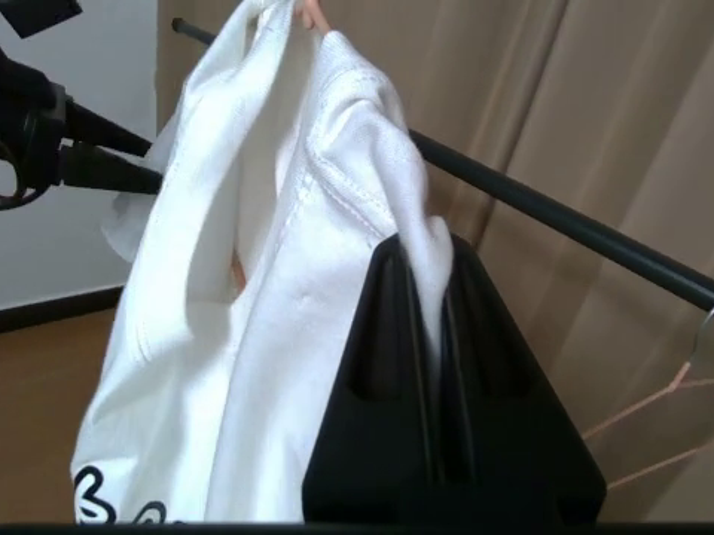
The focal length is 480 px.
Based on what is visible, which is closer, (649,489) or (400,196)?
(400,196)

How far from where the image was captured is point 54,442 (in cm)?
144.6

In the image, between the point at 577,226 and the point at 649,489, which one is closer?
the point at 577,226

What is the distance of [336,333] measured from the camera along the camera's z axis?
0.144 metres

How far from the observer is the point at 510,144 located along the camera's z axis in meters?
0.699

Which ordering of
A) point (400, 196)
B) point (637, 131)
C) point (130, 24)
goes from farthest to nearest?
point (130, 24)
point (637, 131)
point (400, 196)

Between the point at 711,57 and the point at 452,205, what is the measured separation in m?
0.395

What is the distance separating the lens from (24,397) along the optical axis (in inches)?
60.18

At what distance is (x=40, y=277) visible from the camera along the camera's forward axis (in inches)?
64.70

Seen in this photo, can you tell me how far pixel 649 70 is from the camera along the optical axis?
56.5 cm

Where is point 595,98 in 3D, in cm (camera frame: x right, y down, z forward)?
(31.8, -22.4, 61.9)

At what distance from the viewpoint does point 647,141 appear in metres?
0.576

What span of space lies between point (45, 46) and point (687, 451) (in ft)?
5.467

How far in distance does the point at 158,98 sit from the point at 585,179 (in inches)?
53.83

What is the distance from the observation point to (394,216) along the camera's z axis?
0.388 feet

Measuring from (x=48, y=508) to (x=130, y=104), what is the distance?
3.787 feet

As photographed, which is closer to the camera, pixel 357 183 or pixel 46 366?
pixel 357 183

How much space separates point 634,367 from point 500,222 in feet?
0.919

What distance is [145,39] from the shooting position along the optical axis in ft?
4.743

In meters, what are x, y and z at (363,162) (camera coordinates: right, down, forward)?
(0.002, -0.028, 0.131)

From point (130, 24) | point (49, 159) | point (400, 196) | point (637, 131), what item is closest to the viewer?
point (400, 196)

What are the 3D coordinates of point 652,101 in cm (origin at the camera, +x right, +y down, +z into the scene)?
(36.3, -20.4, 56.7)

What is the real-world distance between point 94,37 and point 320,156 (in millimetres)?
1543
